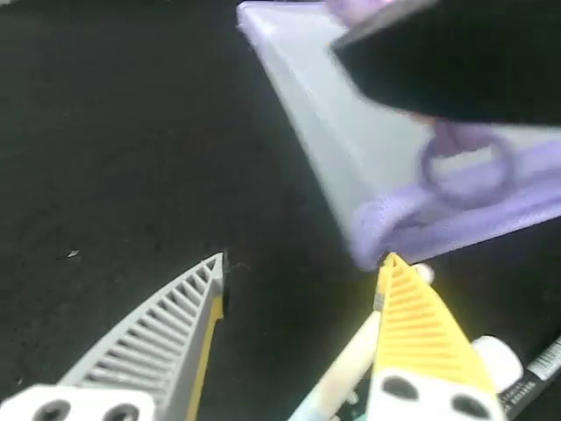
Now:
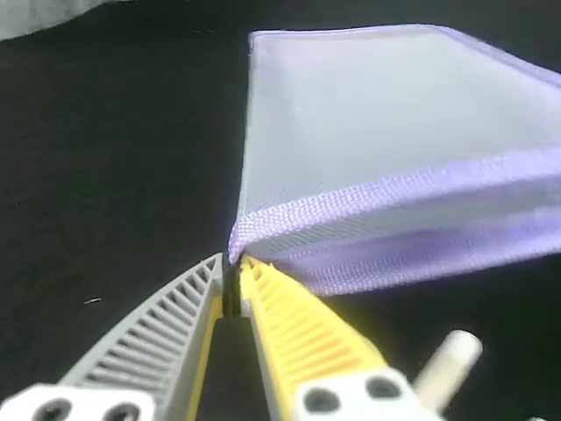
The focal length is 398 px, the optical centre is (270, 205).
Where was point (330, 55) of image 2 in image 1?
[282, 25]
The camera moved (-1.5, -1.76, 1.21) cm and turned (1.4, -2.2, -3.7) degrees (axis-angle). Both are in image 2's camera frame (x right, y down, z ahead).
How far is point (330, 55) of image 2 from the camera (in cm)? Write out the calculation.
Match in image 1: (282, 25)
Lens distortion: small
Without the rotation = (282, 25) rotated by (-1.4, 2.2, 3.7) degrees = (308, 38)
Shift in x = 308 - 330 = -22 px
Pixels from centre = 308 - 270 = 38 px
Depth = (focal length * move right - pixels from centre * move ahead) / shift = (398 * (-1.5) - 38 * 1.21) / (-22) = (-597 - 45.98) / (-22) = -642.98 / (-22) = 29.2 cm
